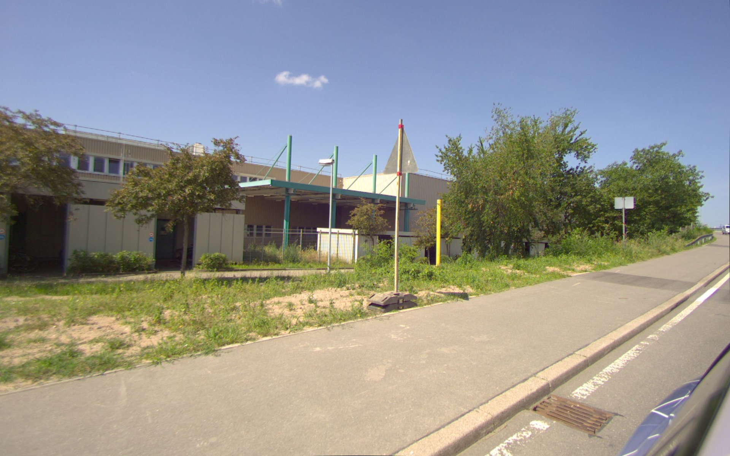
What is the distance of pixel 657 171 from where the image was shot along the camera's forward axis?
34625mm

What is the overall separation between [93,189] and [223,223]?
218 inches

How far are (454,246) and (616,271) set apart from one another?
66.7 ft

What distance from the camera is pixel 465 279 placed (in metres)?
8.60

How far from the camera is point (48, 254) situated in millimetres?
18463

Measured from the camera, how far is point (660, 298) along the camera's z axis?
750 centimetres

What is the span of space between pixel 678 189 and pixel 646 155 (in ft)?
14.4

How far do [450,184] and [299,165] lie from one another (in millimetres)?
29730

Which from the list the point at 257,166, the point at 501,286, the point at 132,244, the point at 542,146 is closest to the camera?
the point at 501,286

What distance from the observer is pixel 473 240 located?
1724 cm

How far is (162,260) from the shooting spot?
20.9 meters

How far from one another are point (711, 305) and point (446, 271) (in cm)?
509

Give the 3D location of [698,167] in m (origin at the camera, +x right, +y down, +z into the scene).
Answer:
(31.25, -4.99, 34.84)

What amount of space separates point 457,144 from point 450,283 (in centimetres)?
898

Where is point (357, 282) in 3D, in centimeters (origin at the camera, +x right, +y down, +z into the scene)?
(-6, 125, 833)

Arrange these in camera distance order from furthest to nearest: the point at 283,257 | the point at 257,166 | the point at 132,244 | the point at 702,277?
1. the point at 257,166
2. the point at 283,257
3. the point at 132,244
4. the point at 702,277

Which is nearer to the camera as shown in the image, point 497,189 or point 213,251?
point 497,189

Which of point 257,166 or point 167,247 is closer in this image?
point 167,247

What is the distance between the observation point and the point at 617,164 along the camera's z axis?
3961 centimetres

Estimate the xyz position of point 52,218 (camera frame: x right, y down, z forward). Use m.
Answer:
(-15.10, -0.25, 18.53)

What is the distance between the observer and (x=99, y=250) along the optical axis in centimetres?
1562

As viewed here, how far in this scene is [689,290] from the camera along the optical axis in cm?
856

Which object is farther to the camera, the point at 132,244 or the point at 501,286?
the point at 132,244
